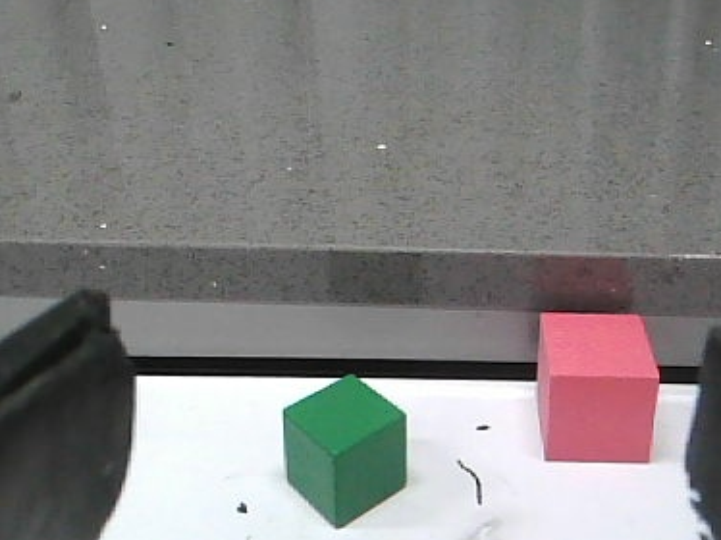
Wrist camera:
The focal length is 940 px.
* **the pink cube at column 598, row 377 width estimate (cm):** 6.5
